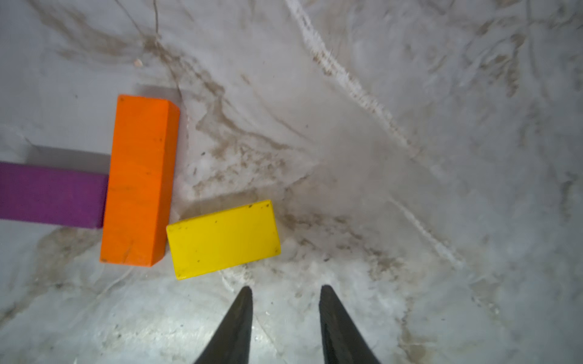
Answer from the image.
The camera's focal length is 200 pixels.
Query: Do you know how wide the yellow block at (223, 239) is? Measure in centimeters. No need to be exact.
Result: 3
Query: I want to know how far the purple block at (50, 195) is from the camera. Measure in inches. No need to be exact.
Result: 4
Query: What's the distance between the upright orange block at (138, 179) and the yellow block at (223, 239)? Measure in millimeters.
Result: 56
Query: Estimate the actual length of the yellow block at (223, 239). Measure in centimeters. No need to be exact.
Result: 6
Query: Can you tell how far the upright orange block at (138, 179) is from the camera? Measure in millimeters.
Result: 114
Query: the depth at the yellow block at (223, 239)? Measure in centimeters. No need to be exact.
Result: 12
